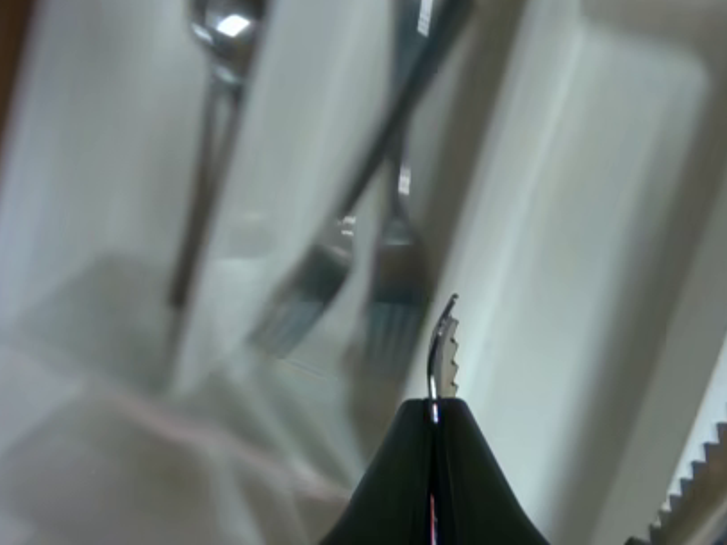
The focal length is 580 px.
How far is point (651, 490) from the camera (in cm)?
24.0
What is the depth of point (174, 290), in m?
0.30
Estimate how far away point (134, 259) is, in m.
0.31
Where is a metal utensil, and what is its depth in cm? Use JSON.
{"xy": [308, 288], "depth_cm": 28.6}
